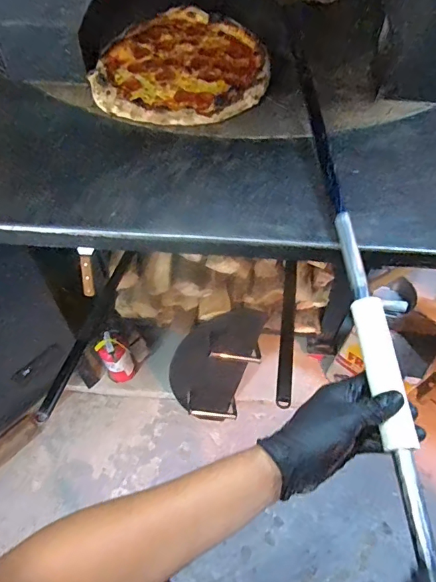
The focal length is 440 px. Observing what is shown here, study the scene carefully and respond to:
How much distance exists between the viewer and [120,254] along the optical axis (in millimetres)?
1167

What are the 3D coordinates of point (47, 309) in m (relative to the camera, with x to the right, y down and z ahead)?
(-0.471, 0.050, 1.217)

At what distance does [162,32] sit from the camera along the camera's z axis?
779 millimetres

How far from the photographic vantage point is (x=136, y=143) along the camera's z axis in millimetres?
628

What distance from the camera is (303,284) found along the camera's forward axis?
4.085 feet

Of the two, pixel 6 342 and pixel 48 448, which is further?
pixel 48 448

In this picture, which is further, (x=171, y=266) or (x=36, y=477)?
(x=36, y=477)

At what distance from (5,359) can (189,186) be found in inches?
34.49

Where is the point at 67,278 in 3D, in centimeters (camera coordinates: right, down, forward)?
(-41.2, -3.5, 120.7)

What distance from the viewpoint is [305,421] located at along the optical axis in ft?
1.368

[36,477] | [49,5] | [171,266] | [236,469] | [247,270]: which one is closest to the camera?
[236,469]

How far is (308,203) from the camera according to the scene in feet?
1.865

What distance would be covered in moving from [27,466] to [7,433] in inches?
5.15

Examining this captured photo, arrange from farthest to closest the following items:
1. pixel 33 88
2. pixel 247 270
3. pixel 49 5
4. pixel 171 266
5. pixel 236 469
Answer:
pixel 247 270 > pixel 171 266 > pixel 33 88 > pixel 49 5 > pixel 236 469

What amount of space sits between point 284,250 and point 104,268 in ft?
2.445

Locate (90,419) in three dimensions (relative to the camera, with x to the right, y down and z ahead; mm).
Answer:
(-455, 459, 1580)

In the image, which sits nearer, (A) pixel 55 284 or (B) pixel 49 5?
(B) pixel 49 5

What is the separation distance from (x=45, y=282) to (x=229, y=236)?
30.94 inches

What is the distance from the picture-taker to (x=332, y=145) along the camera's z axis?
64.4 cm

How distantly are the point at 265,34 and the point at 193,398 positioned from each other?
1072mm

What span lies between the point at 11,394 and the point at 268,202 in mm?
1031

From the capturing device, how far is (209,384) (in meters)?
1.493

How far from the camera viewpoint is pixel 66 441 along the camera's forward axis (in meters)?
1.543
